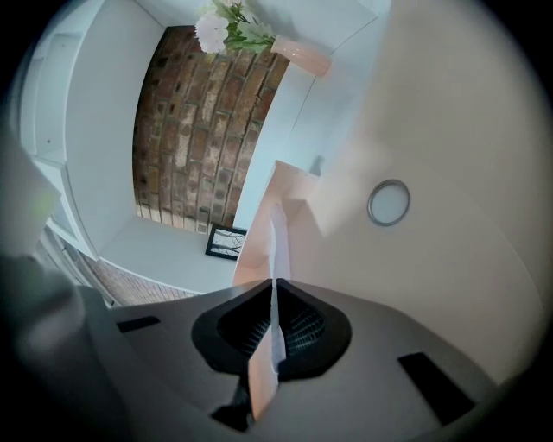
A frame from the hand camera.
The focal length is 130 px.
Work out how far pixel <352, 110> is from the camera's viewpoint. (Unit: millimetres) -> About 108 millimetres.
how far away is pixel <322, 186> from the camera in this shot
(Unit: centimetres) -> That's 13.8 centimetres.
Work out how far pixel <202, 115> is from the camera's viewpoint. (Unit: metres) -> Roughly 0.327 metres from the viewpoint.
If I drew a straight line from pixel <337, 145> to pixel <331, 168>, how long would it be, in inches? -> Best guess: 1.1 inches.
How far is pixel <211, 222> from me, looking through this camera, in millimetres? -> It's about 550 millimetres away.
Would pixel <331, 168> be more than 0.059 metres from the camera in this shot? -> Yep.
